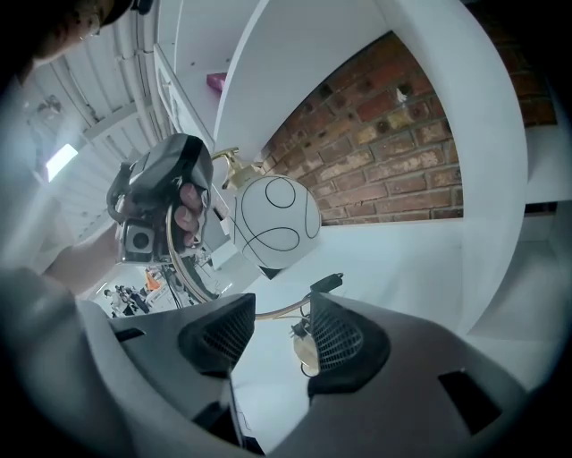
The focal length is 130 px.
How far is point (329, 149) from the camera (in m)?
0.415
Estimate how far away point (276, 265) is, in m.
0.157
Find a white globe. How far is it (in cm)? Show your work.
Location: (274, 218)
Endpoints: (240, 188), (305, 253)
Size in pixels = sqrt((305 - 240)**2 + (253 - 188)**2) = 92 px
Real size ~ 10.9 cm
Depth = focal length * real size / size in pixels = 130 * 10.9 / 92 = 15.4 cm
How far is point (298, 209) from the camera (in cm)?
14.8
